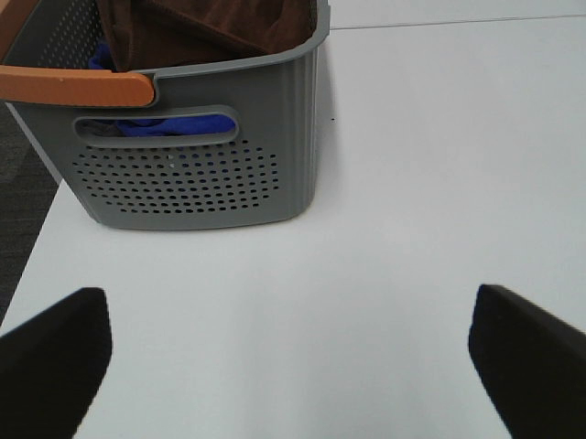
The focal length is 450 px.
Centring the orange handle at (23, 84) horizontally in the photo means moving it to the right.
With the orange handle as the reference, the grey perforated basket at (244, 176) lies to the right in the picture.
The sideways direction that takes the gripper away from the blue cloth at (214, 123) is right.
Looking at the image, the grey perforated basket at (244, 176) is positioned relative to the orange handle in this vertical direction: down.
